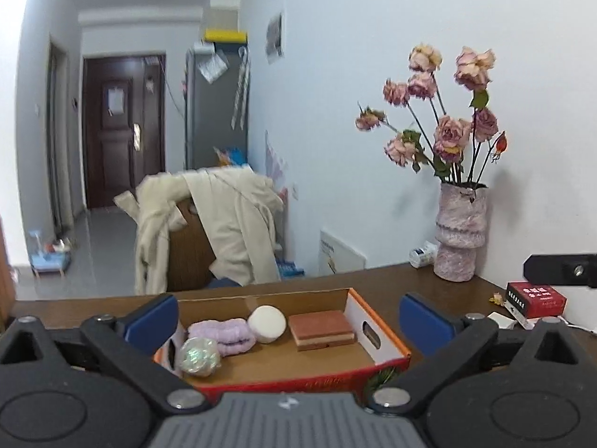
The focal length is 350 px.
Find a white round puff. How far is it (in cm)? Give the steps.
Position in the image: (267, 323)
Opposite edges: (258, 306), (277, 339)
Apparent span = √((277 − 258)² + (339 − 306)²) = 38 px
Real span ≈ 6.2 cm
Distance from the camera = focal length × real span ÷ apparent span = 350 × 6.2 ÷ 38 = 57.1 cm
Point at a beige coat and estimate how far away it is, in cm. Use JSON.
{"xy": [216, 230], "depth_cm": 122.4}
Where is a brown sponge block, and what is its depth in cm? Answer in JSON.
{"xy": [323, 330], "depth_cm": 55.0}
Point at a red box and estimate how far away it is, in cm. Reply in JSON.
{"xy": [535, 298], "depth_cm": 55.1}
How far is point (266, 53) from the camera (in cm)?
246.9
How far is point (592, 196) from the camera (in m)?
0.510
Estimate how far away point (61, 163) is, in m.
3.427
